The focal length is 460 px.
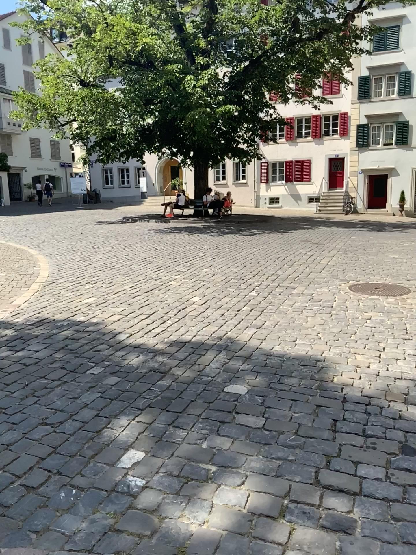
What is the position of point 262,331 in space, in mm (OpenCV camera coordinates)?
(527, 551, 4566)

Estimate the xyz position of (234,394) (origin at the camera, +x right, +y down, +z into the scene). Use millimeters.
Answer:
(178, 841, 3275)

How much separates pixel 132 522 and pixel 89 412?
112 cm

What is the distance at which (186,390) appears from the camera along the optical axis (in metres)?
3.36

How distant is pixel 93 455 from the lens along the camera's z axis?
2.58 meters

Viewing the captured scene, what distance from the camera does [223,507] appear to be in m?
2.14

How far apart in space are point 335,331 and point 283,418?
1781mm

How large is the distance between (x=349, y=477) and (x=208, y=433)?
33.0 inches

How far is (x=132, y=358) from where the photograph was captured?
4000 mm

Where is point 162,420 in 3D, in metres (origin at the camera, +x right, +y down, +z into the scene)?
(-0.29, 0.92, 2.93)

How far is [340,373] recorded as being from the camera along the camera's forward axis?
3.61m

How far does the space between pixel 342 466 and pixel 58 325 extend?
3.41m

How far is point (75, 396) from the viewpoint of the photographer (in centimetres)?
327

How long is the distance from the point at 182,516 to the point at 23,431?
1.27m

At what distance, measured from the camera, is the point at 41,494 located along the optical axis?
2.27m

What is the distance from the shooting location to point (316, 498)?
2188 millimetres

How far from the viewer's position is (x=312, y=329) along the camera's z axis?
4574 millimetres
